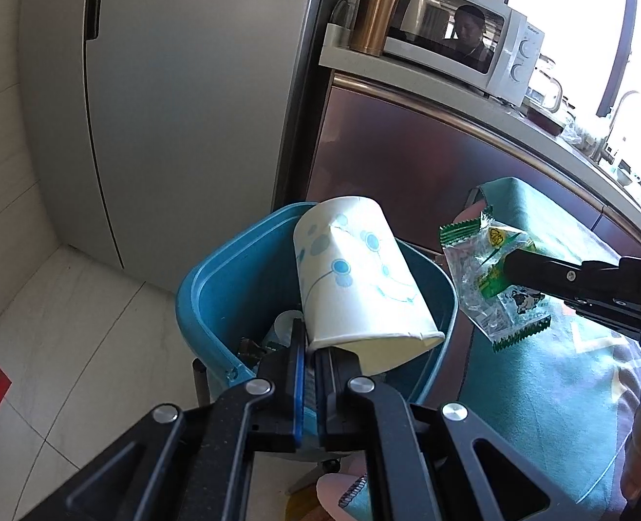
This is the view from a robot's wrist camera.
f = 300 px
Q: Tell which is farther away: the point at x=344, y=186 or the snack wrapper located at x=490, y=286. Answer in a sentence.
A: Depth comparison of the point at x=344, y=186 and the snack wrapper located at x=490, y=286: the farther is the point at x=344, y=186.
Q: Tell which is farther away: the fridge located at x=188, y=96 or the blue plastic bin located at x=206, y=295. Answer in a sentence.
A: Depth comparison of the fridge located at x=188, y=96 and the blue plastic bin located at x=206, y=295: the farther is the fridge.
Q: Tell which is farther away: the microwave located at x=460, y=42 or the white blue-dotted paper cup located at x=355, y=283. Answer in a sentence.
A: Depth comparison of the microwave located at x=460, y=42 and the white blue-dotted paper cup located at x=355, y=283: the farther is the microwave.
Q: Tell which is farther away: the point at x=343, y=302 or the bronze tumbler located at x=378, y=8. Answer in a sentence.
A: Depth comparison of the point at x=343, y=302 and the bronze tumbler located at x=378, y=8: the farther is the bronze tumbler located at x=378, y=8.
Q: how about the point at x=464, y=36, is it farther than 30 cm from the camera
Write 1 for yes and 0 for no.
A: 1
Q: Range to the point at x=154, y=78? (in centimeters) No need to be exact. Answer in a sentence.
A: The distance between the lens and the point at x=154, y=78 is 44 cm.
